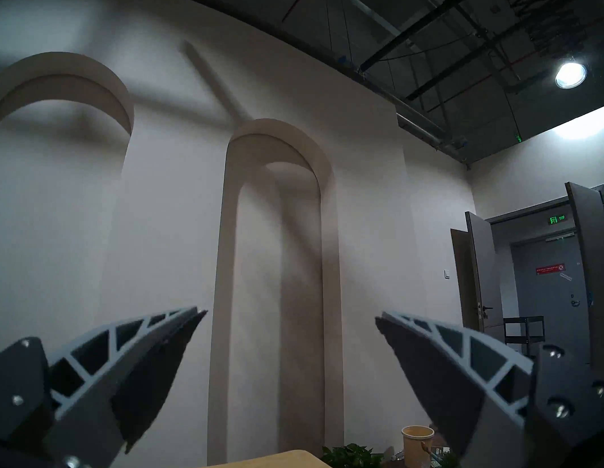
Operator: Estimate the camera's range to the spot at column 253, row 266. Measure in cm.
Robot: approx. 165.9cm
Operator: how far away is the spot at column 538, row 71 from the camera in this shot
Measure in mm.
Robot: approx. 3541mm
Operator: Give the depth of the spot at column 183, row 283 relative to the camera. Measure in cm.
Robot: approx. 122.6cm
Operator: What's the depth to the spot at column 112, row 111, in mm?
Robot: approx. 1380mm
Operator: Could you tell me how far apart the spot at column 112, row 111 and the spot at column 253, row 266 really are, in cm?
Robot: approx. 120.8cm
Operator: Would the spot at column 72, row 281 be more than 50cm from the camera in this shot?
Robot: yep
